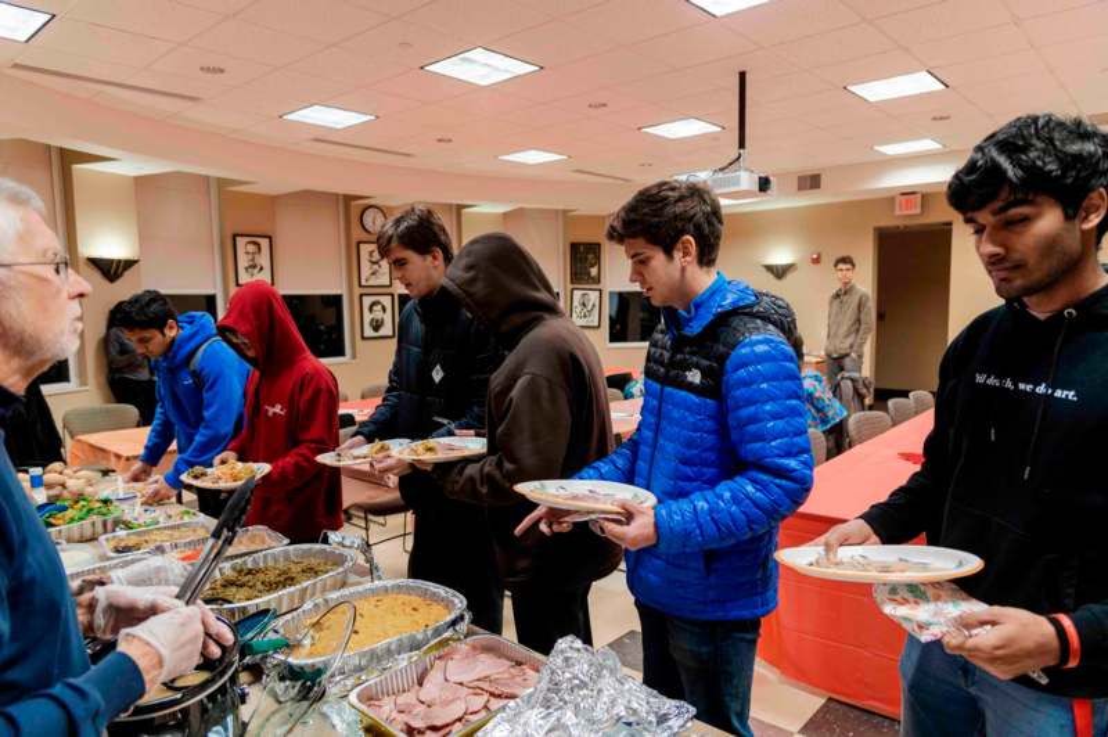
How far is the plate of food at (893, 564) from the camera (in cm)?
105.6
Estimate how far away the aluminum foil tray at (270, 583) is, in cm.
148.3
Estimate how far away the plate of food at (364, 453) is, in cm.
196.7
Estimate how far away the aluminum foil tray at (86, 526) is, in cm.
192.9
